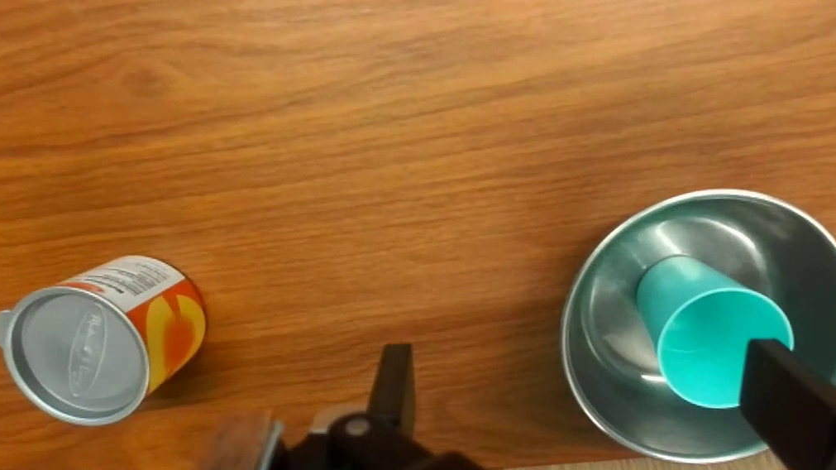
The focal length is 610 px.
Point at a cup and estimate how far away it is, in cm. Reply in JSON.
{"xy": [705, 315], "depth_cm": 25.1}
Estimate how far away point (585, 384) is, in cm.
27.4
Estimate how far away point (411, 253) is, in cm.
30.7
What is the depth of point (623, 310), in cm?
30.6
